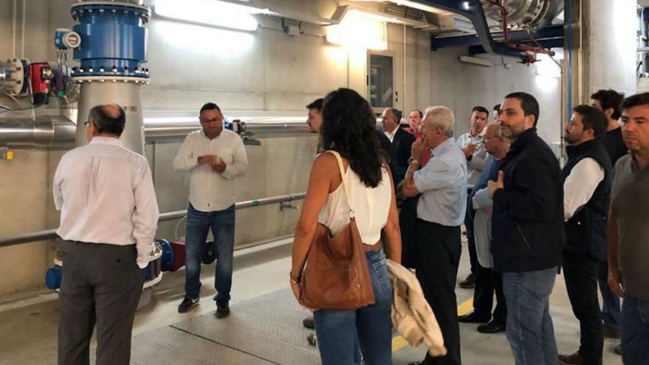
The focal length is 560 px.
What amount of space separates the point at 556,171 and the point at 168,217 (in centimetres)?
380

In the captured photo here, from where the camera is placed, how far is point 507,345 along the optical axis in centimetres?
353

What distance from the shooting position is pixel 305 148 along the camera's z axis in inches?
283

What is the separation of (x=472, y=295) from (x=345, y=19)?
14.2ft

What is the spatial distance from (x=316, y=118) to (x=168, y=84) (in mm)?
2904

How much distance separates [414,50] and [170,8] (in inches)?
178

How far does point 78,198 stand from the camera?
2.47 metres

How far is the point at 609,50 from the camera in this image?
6.42 metres

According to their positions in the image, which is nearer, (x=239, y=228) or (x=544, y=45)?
(x=239, y=228)

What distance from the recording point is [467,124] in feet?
32.8

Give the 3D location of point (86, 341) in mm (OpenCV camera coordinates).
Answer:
(-1091, 729, 2583)

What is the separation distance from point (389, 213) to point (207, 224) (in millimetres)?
2278

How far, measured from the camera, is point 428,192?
2.88 metres

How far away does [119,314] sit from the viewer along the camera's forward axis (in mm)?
2538

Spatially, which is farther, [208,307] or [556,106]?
[556,106]

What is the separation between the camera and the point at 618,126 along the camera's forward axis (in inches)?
143

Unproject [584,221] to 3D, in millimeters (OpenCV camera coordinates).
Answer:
(1336, 201, 2909)

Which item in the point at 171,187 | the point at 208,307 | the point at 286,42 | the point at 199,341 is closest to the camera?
the point at 199,341

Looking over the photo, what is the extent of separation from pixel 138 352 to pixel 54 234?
156 cm

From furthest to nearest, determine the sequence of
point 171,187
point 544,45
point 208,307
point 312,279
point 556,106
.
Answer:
point 556,106
point 544,45
point 171,187
point 208,307
point 312,279

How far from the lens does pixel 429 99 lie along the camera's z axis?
910cm

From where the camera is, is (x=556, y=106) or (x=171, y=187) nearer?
(x=171, y=187)

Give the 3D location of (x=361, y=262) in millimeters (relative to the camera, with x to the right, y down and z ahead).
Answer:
(124, 270, 1918)
